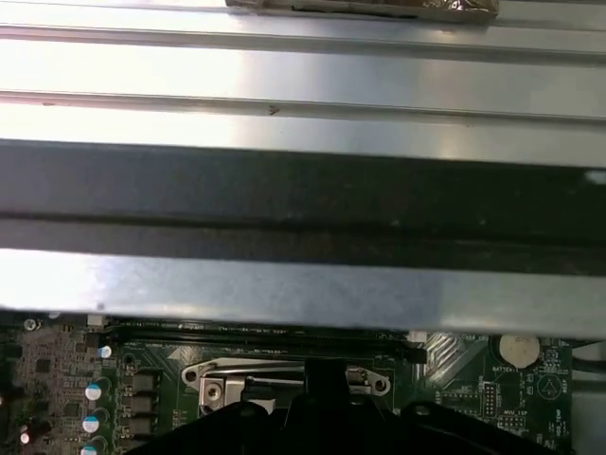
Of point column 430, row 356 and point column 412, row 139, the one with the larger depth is point column 412, row 139.
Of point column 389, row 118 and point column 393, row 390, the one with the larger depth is point column 389, row 118.
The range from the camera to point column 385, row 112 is 22.2 centimeters.
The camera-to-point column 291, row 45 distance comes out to 22.1 centimeters.
